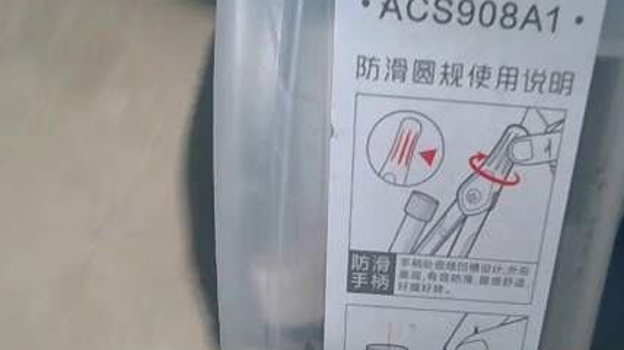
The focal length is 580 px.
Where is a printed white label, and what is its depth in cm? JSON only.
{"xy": [464, 44], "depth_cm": 5.7}
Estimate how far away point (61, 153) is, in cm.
28.1
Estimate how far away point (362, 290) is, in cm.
6.5
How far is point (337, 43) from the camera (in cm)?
5.8
